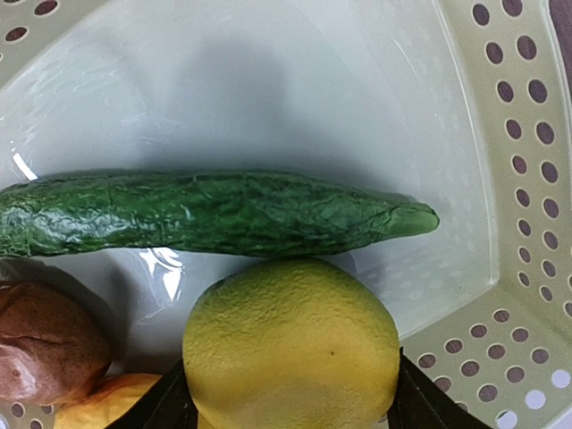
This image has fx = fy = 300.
### Check whether the distance from the camera to the basket seen at (500, 179) is below 7 centimetres.
No

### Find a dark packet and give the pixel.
This photo doesn't show any dark packet.

### Relative to point (442, 137), how far back does point (423, 303) sit?
The distance from the camera to point (423, 303) minus the distance to point (442, 137) comes out to 2.4 centimetres.

### Could you work out the distance between point (354, 219) and point (388, 361)?
Point (388, 361) lies at a distance from point (354, 219) of about 4.5 centimetres.

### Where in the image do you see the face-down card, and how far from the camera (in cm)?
I don't see the face-down card anywhere in the frame.

### Which has more distance from the camera: the cucumber seen at (206, 214) or point (145, 334)?
Comparing point (145, 334) with the cucumber seen at (206, 214), the object at greater depth is point (145, 334).

### Is a lemon visible?
Yes

